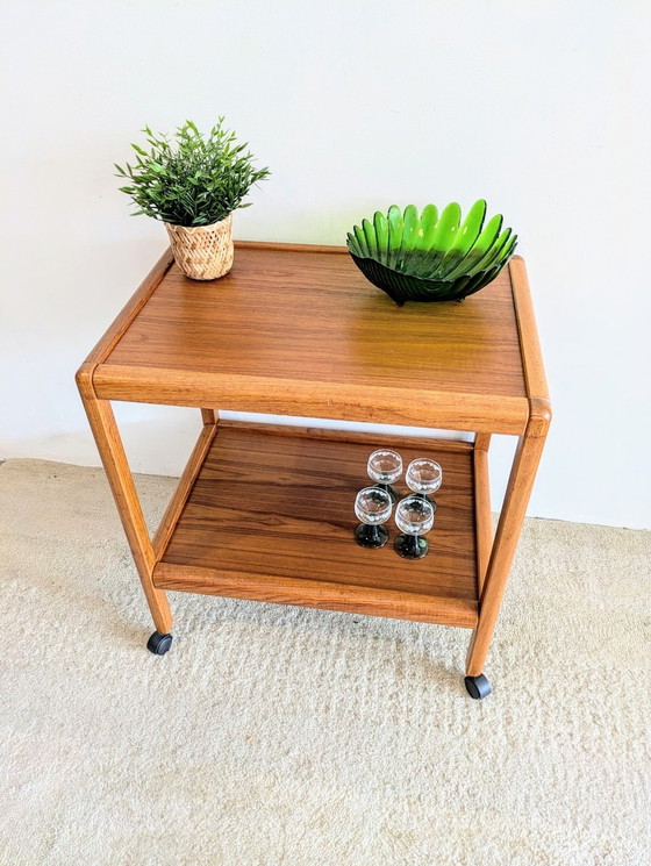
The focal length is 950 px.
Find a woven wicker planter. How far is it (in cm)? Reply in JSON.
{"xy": [202, 249], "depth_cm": 136.8}
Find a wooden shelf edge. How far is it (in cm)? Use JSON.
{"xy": [313, 399], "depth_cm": 120.9}
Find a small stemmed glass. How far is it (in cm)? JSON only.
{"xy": [413, 525], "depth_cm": 148.4}
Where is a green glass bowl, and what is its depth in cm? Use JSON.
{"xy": [431, 251], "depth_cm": 138.3}
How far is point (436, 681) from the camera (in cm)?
156.3
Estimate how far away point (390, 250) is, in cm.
138.1
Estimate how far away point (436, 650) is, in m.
1.61
